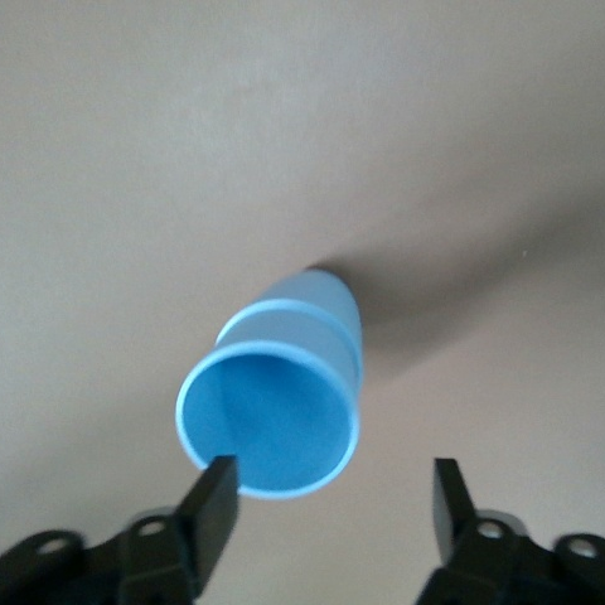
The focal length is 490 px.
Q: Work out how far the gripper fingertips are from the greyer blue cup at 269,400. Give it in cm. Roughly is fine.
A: 11
